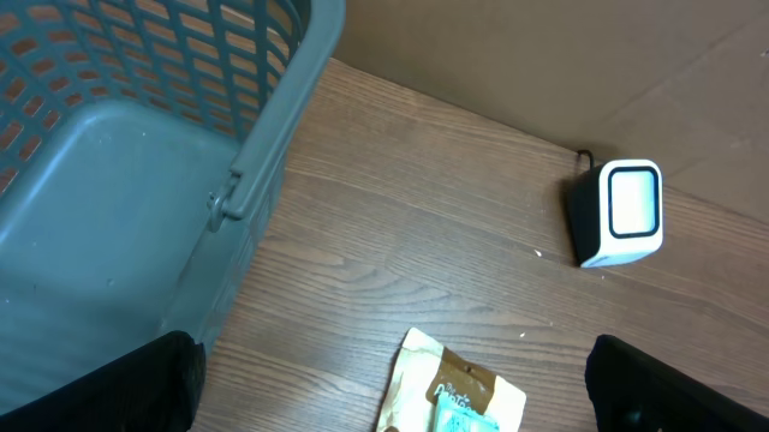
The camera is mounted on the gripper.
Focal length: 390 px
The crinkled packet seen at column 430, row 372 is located 35.0 centimetres from the end effector's fingertips.
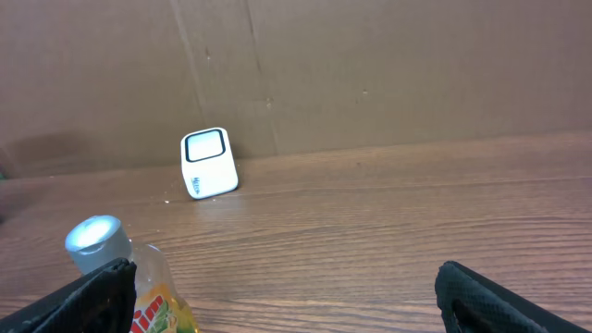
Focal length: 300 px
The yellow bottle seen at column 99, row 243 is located 14.3 centimetres from the end effector's fingertips.
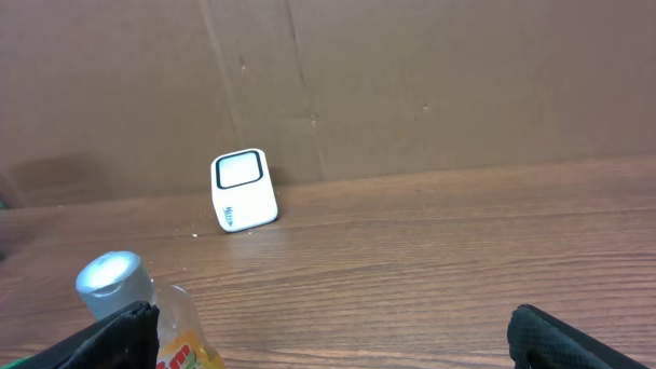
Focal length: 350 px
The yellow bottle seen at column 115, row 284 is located 14.3 centimetres from the end effector's fingertips.
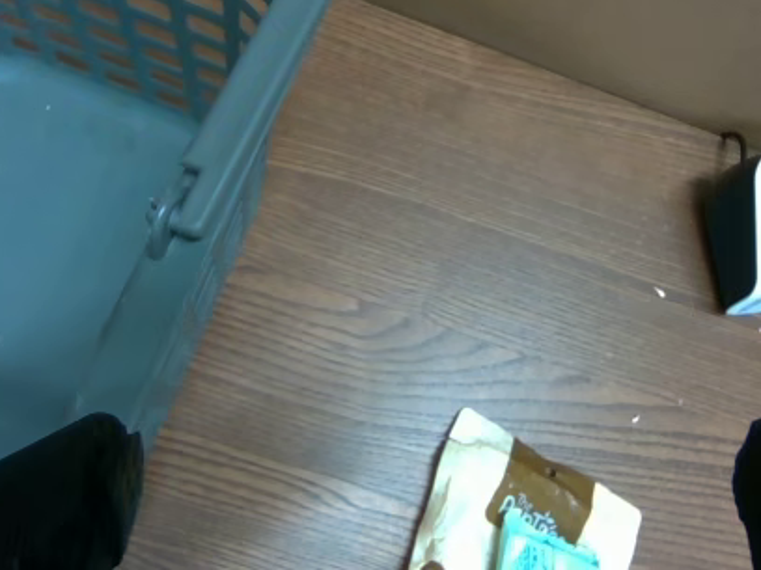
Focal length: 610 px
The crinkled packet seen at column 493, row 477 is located 35.0 centimetres from the end effector's fingertips.
